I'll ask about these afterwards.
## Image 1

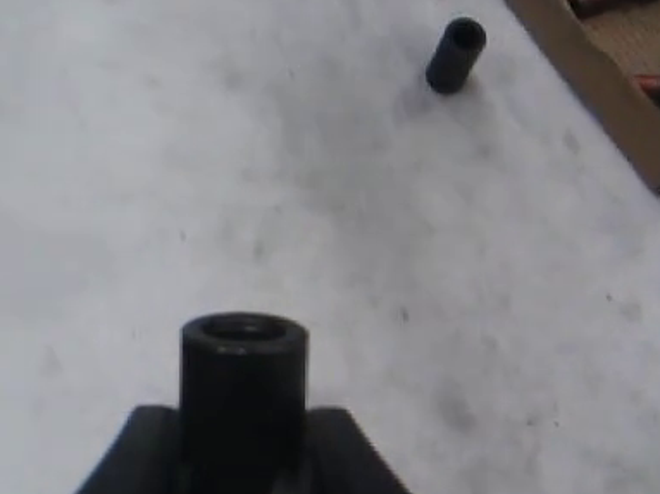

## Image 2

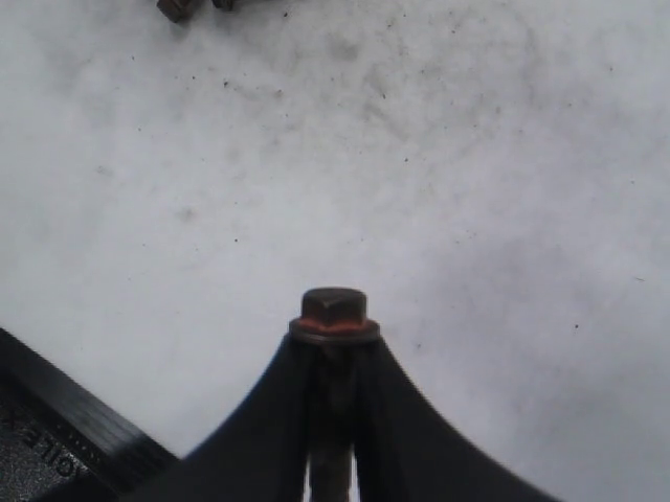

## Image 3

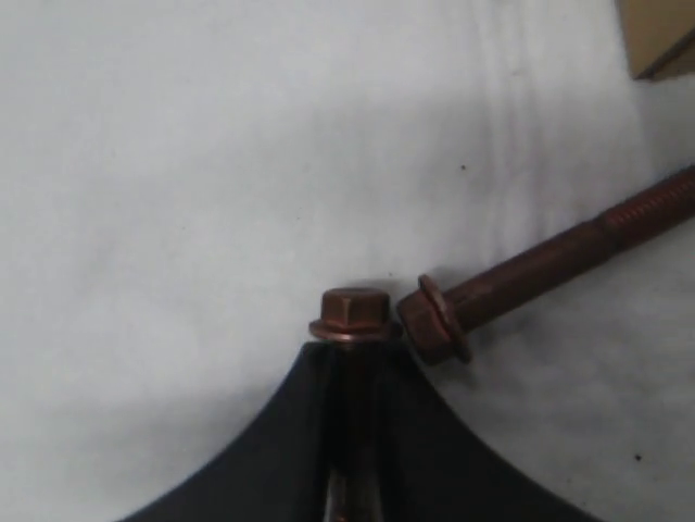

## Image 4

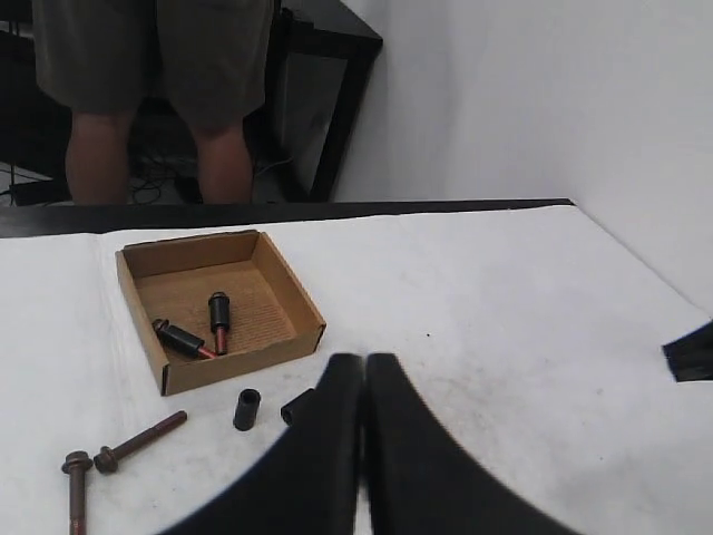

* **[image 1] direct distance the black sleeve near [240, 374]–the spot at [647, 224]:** 0.310 meters
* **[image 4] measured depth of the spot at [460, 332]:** 0.632 meters
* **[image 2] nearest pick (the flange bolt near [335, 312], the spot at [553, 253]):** the flange bolt near [335, 312]
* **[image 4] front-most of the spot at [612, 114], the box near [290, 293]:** the box near [290, 293]
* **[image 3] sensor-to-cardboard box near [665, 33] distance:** 0.102 meters
